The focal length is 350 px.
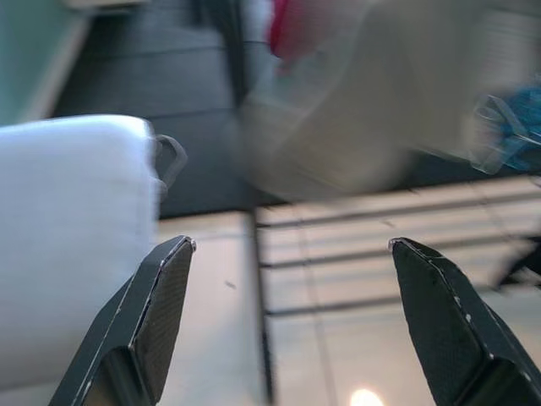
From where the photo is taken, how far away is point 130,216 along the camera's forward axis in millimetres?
524

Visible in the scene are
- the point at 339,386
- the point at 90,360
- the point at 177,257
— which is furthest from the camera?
the point at 339,386

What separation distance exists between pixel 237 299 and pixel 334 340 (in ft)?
0.732

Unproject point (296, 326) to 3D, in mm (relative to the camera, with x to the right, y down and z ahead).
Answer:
(47, 264, 722)

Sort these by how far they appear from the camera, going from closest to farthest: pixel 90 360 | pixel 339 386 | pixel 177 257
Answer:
pixel 90 360 < pixel 177 257 < pixel 339 386

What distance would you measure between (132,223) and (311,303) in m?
0.417

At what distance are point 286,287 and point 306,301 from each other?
0.053 meters

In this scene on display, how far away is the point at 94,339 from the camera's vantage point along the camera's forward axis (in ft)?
0.220

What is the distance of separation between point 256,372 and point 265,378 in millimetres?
21

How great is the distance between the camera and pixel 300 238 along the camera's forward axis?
81.9 centimetres

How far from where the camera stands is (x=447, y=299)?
0.078 m

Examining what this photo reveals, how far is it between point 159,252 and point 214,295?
71.1 cm

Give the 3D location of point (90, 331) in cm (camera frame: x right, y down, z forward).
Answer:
(-3.7, 2.6, 6.9)

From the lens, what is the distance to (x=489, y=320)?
71 mm

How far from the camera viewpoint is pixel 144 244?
50.8cm

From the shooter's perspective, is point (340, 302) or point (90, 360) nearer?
point (90, 360)

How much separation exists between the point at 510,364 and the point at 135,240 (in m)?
0.507

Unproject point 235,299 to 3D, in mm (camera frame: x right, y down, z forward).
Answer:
(-85, 217, 759)

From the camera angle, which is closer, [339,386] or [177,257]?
[177,257]

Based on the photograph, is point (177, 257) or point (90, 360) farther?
point (177, 257)

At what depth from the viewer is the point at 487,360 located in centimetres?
6.4

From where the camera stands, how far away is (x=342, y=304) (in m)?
0.736

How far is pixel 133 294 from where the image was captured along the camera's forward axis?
7.7cm
